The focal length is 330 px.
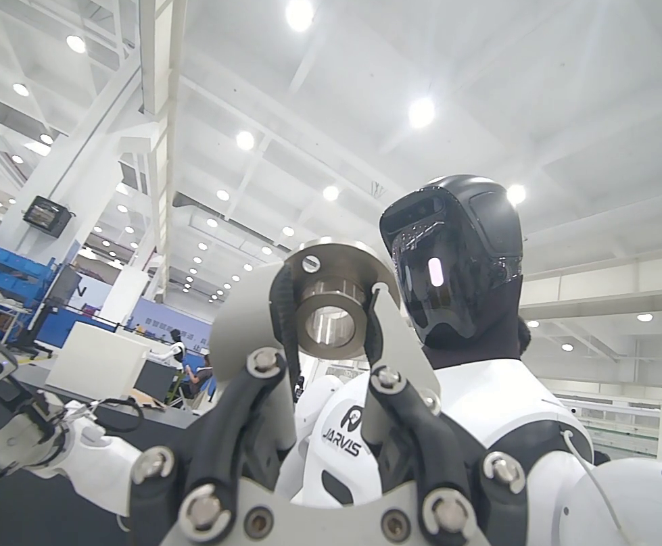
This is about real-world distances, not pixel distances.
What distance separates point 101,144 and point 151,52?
6.659 ft

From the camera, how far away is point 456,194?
0.395m

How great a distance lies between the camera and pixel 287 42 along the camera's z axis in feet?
13.104

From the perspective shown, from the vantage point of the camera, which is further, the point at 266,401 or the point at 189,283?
the point at 189,283

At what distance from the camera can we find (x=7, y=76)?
493.9cm

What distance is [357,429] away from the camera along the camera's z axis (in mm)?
329

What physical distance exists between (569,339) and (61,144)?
395.57 inches

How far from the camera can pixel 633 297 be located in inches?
181.78

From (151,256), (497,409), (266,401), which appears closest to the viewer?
(266,401)

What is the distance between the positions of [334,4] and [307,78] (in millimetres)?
902

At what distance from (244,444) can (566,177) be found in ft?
17.945

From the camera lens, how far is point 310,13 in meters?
3.677

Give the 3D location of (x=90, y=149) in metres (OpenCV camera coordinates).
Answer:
(-3.974, -2.059, 5.238)

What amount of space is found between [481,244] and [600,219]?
5.587m

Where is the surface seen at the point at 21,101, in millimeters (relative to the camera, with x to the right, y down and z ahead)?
(-5292, -2963, 5250)

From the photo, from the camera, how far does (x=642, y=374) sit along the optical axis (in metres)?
5.450

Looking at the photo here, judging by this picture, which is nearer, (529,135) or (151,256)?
(529,135)

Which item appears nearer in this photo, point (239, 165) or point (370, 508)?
point (370, 508)

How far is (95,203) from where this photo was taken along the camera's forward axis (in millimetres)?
5307

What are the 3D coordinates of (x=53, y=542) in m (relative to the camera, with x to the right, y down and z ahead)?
(-0.870, 0.837, 0.853)

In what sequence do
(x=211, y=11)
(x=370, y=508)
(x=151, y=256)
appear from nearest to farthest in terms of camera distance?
(x=370, y=508), (x=211, y=11), (x=151, y=256)

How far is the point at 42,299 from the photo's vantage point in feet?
15.912

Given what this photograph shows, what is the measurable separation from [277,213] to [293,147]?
5.943 feet
